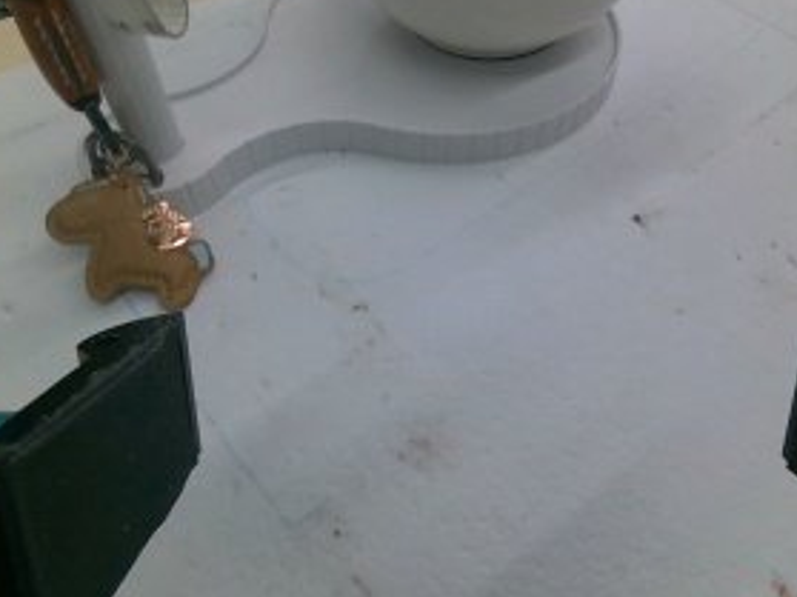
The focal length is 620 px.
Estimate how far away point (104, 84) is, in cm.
20.6
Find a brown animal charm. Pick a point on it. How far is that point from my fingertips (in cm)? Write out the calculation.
Where the fingertips would meet: at (481, 346), depth ≈ 11.4 cm
Brown animal charm: at (144, 255), depth ≈ 21.1 cm
Ahead = object depth - fingertip depth = 21.1 - 11.4 = 9.7 cm
Right of the fingertips ≈ -10.7 cm
Down from the fingertips ≈ -2.5 cm
Straight-line distance = √(ahead² + right² + down²) = √(9.7² + (-10.7)² + (-2.5)²) = 14.7 cm
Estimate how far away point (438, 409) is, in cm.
19.3
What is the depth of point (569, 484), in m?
0.18
